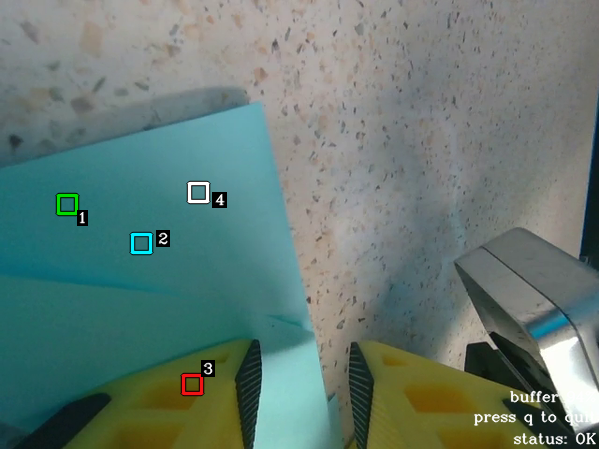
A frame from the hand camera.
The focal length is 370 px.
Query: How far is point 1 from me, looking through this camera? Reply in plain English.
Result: Point 1 is at a depth of 6.1 cm.
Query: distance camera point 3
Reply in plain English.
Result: Seen from the camera, point 3 lies at a depth of 6.9 cm.
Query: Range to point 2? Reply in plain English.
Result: The camera is separated from point 2 by 7.1 cm.
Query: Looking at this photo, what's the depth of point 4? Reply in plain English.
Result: Point 4 is at a depth of 7.8 cm.
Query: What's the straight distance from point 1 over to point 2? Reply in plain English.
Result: The distance from point 1 to point 2 is 1.5 cm.
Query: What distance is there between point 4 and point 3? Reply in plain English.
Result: A string stretched from point 4 to point 3 would measure 3.9 cm.
